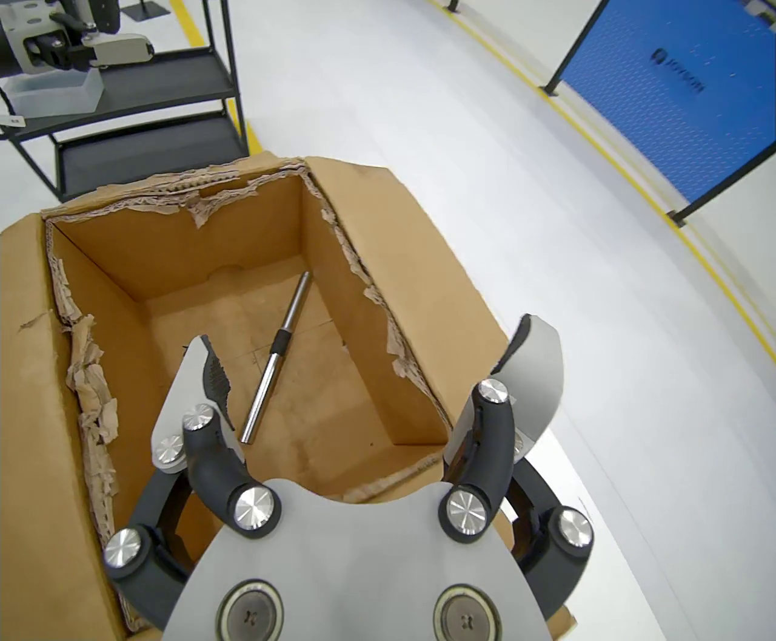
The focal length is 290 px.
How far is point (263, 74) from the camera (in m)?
1.702
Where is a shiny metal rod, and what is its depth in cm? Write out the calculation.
Pixel: (281, 341)
Edge pixels: (246, 444), (305, 271)
Apparent span = sqrt((305 - 246)^2 + (444 - 271)^2) = 183 px
Physical span ≈ 21.9 cm
Distance from the camera = focal length * physical span / apparent span = 290 * 21.9 / 183 = 34.7 cm
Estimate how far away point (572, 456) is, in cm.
110.3
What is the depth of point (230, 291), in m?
0.380
